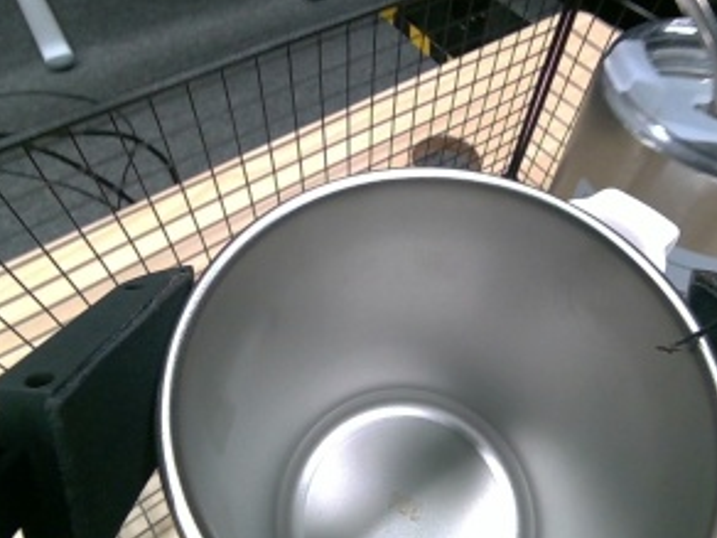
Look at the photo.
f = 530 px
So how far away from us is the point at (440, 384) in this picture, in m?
0.114 metres
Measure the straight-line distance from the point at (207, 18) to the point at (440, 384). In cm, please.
167.5 centimetres
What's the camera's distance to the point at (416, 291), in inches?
4.2 inches
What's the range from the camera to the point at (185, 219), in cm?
34.1 centimetres
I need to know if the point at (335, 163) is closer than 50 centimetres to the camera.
yes
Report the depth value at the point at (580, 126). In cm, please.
17.4 centimetres
